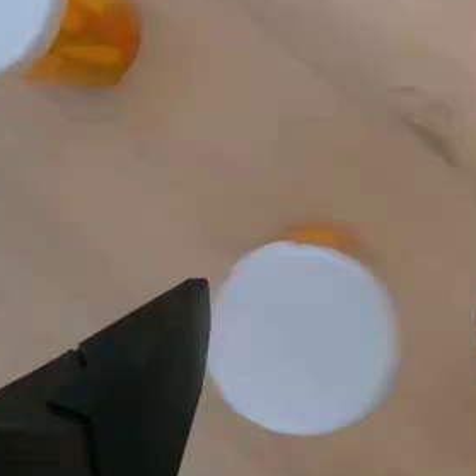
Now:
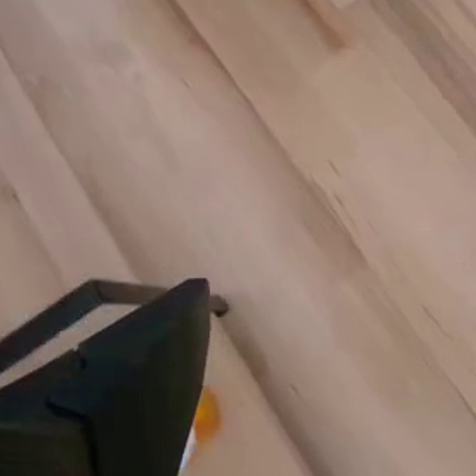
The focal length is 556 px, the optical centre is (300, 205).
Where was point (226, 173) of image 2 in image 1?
out of view
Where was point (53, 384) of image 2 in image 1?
on the gripper
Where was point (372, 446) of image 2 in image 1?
[392, 29]
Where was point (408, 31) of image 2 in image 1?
out of view
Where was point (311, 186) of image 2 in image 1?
out of view
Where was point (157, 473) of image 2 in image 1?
on the gripper
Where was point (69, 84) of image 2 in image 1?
out of view
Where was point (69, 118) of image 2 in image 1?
out of view
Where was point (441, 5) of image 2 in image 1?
out of view
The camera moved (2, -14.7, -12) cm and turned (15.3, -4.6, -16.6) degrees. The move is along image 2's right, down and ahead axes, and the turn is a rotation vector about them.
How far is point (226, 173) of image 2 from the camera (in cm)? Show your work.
In image 1: out of view, so can't triangulate
Depth by eye ≈ 39.7 cm
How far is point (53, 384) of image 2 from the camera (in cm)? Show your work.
In image 1: it moves with the camera, so can't triangulate
Depth by eye ≈ 6.4 cm
